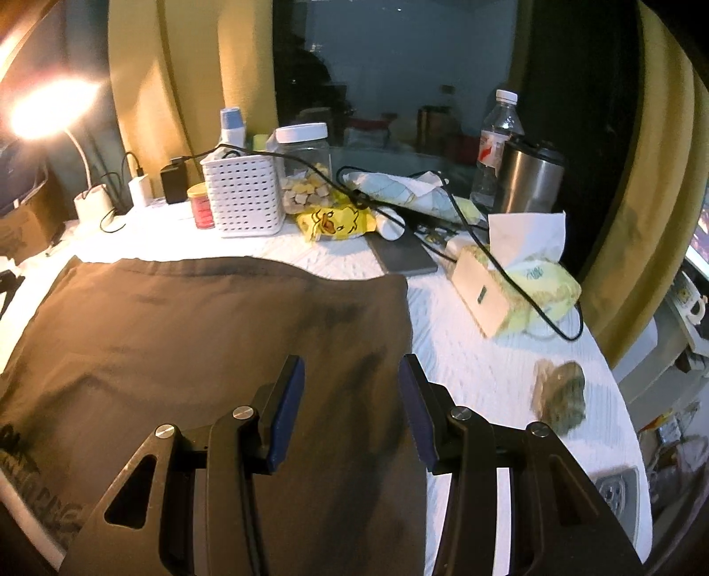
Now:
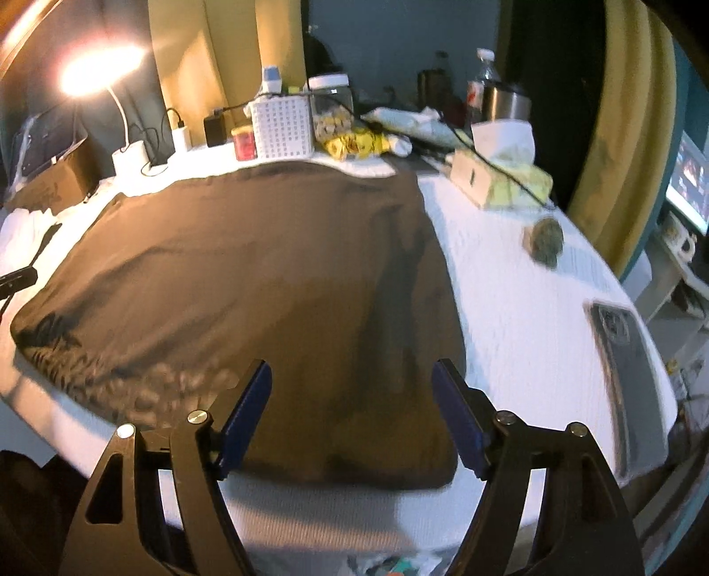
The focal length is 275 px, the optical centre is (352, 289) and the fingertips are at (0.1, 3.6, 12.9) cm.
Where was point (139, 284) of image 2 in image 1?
[79, 427]
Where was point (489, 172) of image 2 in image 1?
[507, 296]
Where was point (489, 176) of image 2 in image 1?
[506, 302]
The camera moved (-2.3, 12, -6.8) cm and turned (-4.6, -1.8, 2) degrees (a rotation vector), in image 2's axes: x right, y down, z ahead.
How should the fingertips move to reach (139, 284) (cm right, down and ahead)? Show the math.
In image 1: (79, 427)
Lens distortion: too large to triangulate
Depth ≈ 20.8 cm
Right of the camera ≈ -20.7 cm
Down from the camera ≈ -0.4 cm
From the fingertips = (right, down, depth) - fingertips = (-20.7, -0.4, 20.8) - (0.1, 3.6, 12.9) = (-20.8, -4.0, 7.9) cm
Between the fingers? no
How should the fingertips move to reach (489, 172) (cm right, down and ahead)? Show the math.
In image 1: (507, 296)
Lens distortion: too large to triangulate
Depth ≈ 26.6 cm
Right of the camera ≈ 15.7 cm
Down from the camera ≈ -13.3 cm
From the fingertips = (right, down, depth) - fingertips = (15.7, -13.3, 26.6) - (0.1, 3.6, 12.9) = (15.6, -16.9, 13.7) cm
Between the fingers? no
